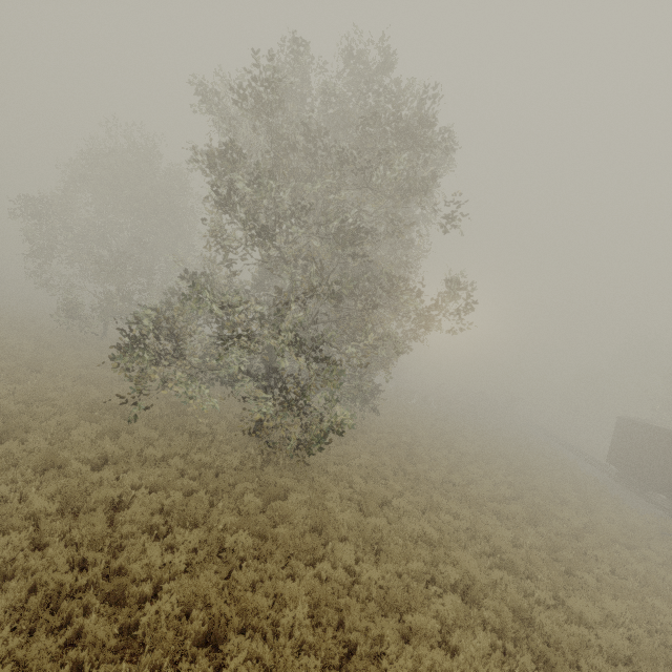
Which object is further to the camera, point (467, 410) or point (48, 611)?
point (467, 410)

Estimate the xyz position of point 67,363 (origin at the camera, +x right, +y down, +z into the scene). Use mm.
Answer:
(-14297, 1483, 17906)

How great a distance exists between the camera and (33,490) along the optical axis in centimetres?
770

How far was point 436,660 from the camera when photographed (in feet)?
19.6

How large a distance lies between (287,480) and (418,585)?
4.86 m

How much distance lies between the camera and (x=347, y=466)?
1491cm

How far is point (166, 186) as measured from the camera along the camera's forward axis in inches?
1042

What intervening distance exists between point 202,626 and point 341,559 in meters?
3.55

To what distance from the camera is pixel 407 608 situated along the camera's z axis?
712 centimetres

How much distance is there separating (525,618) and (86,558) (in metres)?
9.79

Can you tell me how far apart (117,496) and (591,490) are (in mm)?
26198

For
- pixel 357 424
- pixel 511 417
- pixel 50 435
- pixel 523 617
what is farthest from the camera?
pixel 511 417

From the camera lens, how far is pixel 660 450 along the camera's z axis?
20.3 meters

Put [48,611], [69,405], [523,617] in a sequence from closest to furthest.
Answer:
[48,611], [523,617], [69,405]

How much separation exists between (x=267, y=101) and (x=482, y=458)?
2225 centimetres

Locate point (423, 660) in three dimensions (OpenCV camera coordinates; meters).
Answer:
(1.55, 5.74, 5.93)

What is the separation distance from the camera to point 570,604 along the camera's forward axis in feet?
28.0

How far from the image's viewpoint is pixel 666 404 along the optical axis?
3080 cm

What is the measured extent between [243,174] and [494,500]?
54.3 ft

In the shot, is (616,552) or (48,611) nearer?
(48,611)

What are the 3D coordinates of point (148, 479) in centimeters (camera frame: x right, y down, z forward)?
(-523, 400, 937)

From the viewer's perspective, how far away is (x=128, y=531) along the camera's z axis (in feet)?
24.2

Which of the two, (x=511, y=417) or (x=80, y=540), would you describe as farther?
(x=511, y=417)
